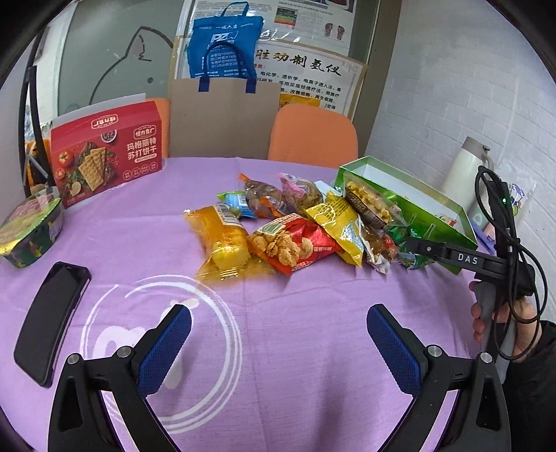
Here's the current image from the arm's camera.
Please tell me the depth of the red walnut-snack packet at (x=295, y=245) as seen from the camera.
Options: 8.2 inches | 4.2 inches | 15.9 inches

8.2 inches

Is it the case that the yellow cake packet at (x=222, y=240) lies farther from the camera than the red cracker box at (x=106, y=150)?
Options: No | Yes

No

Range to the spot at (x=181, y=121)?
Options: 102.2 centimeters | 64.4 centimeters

64.4 centimeters

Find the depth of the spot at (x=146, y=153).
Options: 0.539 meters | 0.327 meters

0.327 meters

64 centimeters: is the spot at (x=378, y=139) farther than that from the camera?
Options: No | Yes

Yes

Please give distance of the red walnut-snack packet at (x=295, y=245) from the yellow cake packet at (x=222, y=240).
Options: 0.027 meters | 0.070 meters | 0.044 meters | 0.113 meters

0.070 meters

